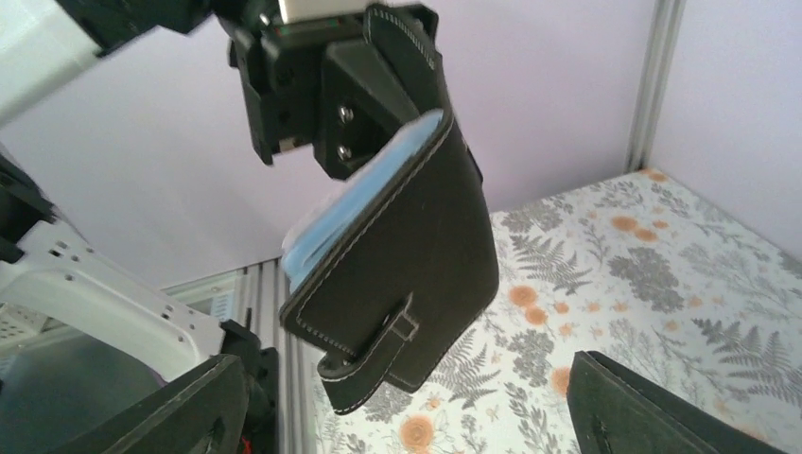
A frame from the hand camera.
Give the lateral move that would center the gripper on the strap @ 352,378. left 0.7 inches
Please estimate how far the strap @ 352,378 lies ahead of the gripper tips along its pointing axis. 0.9 inches
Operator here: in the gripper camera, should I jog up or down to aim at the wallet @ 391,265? up
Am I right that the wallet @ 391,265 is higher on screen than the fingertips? yes
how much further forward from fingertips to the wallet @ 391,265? 1.0 inches
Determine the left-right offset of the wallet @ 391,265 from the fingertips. left 0.2 inches
